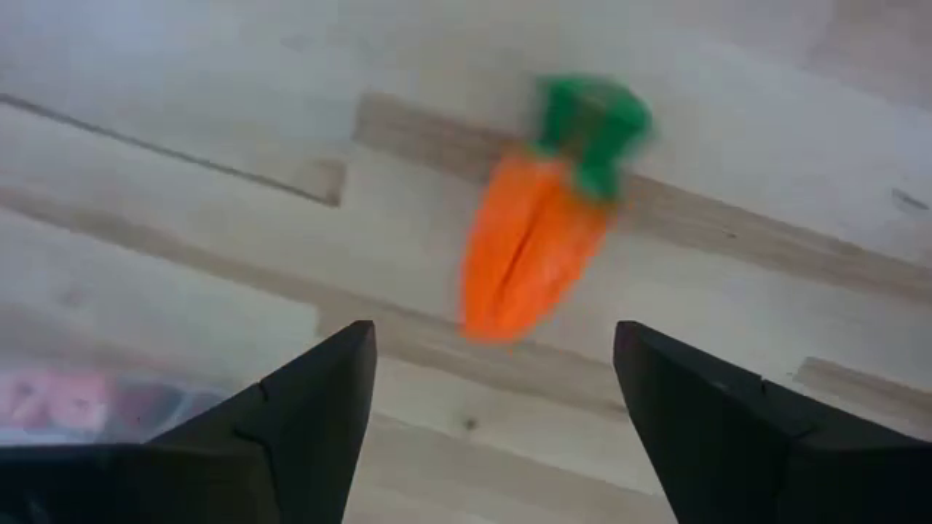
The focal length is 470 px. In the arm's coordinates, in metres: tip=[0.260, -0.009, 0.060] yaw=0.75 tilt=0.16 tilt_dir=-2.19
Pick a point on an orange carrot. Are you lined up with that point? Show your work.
Orange carrot: pixel (532, 255)
Spot straight below the gripper: (520, 263)
Error right in the image ≈ 0.003 m
Error up in the image ≈ 0.002 m
Image right, in the arm's axes = (cos(yaw), sin(yaw)) = (cos(0.75), sin(0.75)) = (0.732, 0.682)
Image up, in the arm's axes = (-sin(yaw), cos(yaw)) = (-0.682, 0.732)
Move = error right · image right + error up · image up = 0.003 · (0.732, 0.682) + 0.002 · (-0.682, 0.732) = (0.001, 0.004) m
Goal = tip + move = (0.260, -0.009) + (0.001, 0.004) = (0.261, -0.005) m
Distance to move = √(0.001² + 0.004²) = 0.004 m
Lined up (within 0.02 m)? 0.004 < 0.02, so yes
